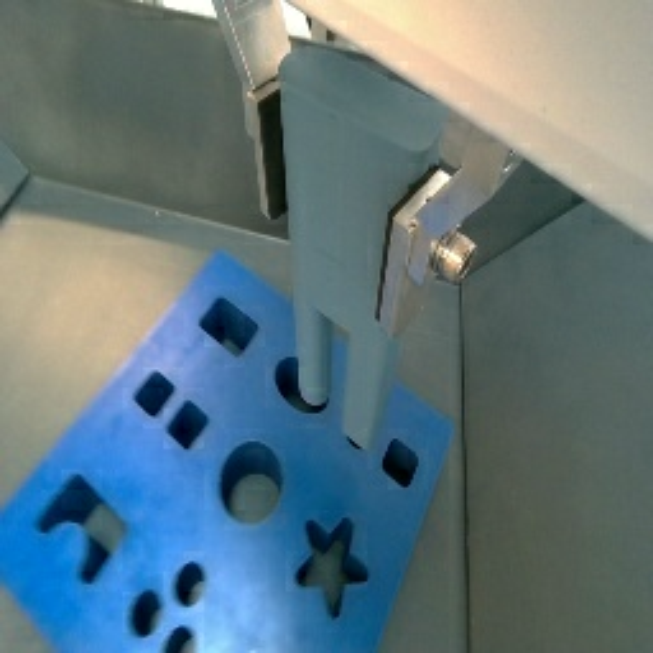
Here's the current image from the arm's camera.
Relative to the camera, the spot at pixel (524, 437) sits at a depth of 30.8 centimeters.
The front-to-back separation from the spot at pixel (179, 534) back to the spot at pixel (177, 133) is 14.6 centimeters.
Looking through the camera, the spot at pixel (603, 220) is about 33.1 centimeters away.
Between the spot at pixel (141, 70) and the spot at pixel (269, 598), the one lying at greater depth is the spot at pixel (141, 70).
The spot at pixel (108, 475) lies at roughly 26.4 centimeters from the camera.
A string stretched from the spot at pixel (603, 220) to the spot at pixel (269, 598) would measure 34.2 centimeters.
